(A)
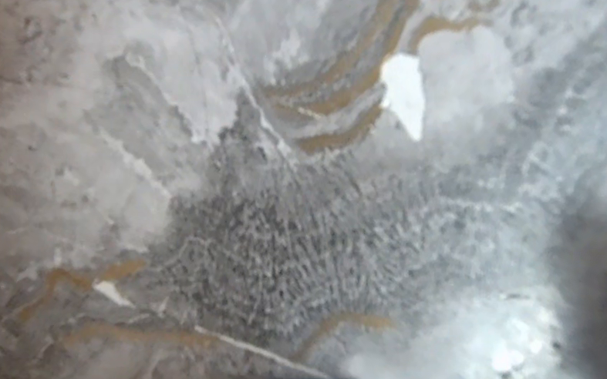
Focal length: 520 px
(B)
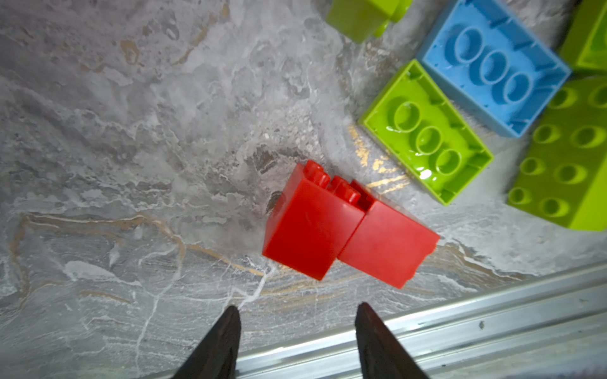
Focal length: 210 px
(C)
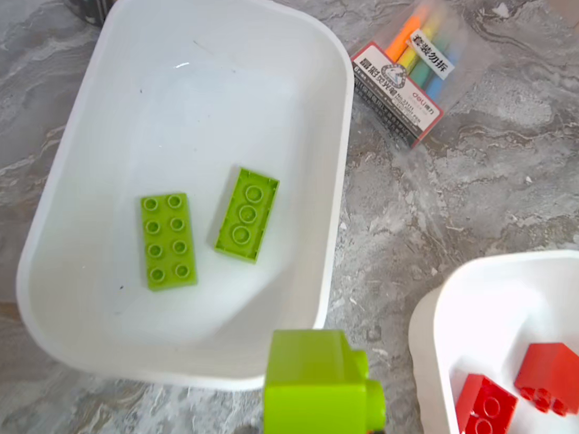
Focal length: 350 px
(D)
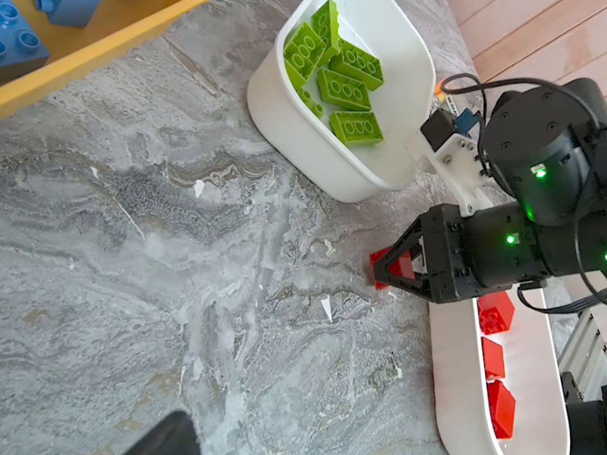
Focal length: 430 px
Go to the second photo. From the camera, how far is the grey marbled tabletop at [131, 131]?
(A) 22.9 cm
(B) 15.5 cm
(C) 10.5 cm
C
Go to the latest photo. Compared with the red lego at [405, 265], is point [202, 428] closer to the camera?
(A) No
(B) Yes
B
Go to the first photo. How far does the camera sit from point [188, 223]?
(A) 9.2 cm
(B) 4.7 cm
A
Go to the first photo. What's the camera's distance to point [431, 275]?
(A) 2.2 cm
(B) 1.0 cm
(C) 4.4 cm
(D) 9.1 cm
D
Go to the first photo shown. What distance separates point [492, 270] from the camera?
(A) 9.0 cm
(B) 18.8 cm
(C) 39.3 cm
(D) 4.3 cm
A
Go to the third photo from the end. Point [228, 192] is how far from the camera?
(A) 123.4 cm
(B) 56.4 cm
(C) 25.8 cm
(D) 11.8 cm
D
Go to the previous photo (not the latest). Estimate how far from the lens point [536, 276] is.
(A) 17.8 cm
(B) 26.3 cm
B
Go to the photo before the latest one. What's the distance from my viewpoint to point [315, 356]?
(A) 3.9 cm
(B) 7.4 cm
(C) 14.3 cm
B
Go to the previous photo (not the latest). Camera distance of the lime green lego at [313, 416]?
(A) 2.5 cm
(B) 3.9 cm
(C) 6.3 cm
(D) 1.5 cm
C
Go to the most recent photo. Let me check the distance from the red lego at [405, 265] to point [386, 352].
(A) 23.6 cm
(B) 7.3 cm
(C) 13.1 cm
B
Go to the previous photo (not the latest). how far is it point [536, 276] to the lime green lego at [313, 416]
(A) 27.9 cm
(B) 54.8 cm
A
